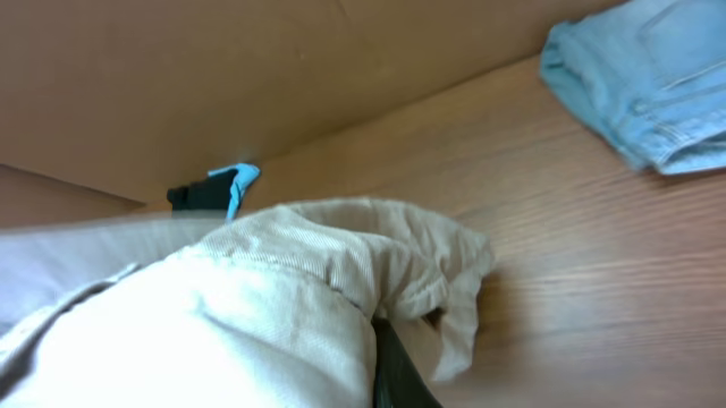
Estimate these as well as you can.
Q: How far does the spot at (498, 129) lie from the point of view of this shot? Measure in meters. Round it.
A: I'd estimate 0.62 m.
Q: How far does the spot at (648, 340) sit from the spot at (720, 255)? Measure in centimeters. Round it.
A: Approximately 13 cm.
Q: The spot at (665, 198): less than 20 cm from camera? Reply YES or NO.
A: NO
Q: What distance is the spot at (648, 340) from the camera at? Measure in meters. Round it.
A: It's 0.42 m away.
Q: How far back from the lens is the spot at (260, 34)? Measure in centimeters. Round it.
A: Depth: 55 cm.
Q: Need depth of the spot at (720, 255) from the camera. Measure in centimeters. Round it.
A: Depth: 42 cm.
